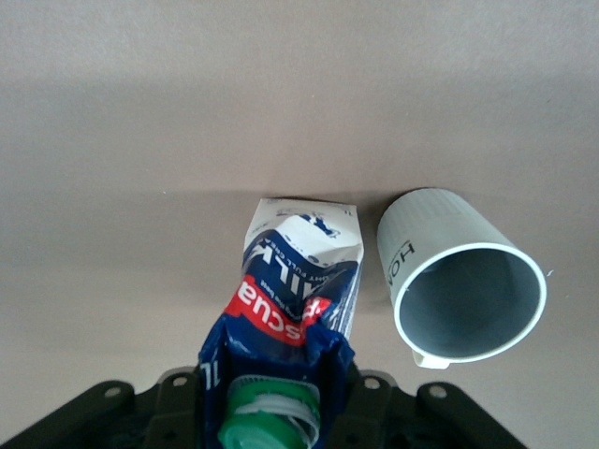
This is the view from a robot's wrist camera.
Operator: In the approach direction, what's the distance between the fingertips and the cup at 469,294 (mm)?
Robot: ~95 mm.
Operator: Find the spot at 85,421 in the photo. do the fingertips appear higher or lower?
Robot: Higher.
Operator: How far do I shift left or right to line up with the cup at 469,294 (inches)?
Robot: 5 in to the right.
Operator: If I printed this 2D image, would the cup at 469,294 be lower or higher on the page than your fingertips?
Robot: Higher.
